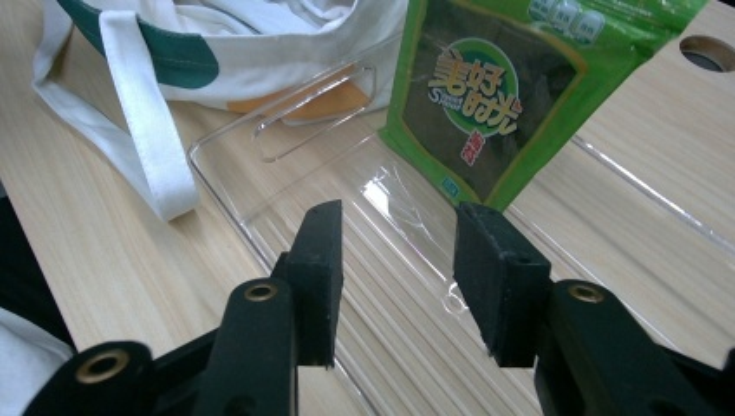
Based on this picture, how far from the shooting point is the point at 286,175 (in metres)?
0.27

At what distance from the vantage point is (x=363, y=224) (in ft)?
0.81

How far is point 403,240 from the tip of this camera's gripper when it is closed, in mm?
129

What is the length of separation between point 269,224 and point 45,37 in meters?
0.28

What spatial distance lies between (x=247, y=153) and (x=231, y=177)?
2.3 cm

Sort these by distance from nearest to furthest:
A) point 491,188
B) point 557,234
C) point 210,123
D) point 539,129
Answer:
point 539,129, point 491,188, point 557,234, point 210,123

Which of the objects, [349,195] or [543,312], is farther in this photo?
[349,195]

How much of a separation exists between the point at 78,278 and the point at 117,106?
143 mm

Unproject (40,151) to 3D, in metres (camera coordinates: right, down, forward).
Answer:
(-0.241, -0.041, 0.276)

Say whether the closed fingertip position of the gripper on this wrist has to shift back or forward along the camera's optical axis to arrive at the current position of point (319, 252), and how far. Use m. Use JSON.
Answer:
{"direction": "back", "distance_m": 0.034}

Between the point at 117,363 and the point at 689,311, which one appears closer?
the point at 117,363

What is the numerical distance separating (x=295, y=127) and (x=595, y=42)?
0.20 m

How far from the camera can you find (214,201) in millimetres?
255

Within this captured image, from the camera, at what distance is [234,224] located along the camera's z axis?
246 mm

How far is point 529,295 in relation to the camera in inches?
2.93

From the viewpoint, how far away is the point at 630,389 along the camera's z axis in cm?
4.9

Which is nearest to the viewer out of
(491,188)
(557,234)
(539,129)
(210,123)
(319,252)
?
(319,252)

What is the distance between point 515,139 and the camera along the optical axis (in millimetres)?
183

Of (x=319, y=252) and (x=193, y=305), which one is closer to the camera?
(x=319, y=252)

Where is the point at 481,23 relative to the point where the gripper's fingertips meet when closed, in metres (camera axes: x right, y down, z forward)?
(0.043, -0.090, 0.056)

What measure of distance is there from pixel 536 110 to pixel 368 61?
11.8 cm

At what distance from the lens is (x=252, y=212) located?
9.86 inches

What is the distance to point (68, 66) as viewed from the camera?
0.32 metres

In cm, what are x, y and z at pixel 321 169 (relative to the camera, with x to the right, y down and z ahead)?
(-3.2, -2.7, 26.7)

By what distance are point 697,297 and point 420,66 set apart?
0.700ft

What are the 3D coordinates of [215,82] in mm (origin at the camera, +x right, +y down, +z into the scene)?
(-96, -79, 238)

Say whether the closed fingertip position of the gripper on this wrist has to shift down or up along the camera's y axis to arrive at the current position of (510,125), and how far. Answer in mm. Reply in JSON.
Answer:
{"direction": "up", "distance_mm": 46}
